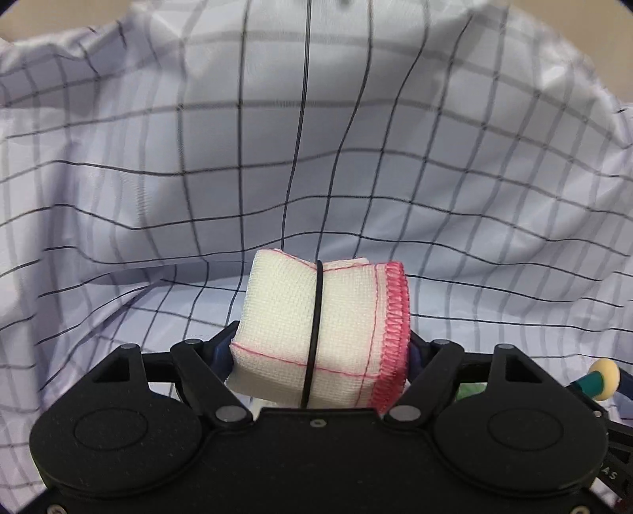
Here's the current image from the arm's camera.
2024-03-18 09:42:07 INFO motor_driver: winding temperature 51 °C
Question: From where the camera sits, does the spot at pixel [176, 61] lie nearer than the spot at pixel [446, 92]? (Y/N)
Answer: Y

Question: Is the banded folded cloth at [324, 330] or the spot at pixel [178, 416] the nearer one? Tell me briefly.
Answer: Closer: the spot at pixel [178, 416]

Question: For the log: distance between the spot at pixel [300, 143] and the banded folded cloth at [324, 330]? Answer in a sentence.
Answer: My estimate is 12.9 centimeters.

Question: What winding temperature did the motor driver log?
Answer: The motor driver logged a winding temperature of 51 °C.

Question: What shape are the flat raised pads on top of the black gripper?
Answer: Round, like discs

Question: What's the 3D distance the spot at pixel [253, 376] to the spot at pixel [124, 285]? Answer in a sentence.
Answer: The distance is about 17.7 centimeters.

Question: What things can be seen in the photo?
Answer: Checked fabric, a rolled cloth, a black gripper, and a colourful rounded object

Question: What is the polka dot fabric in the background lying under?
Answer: The fabric isn't polka dot; it has a grid of dark lines.

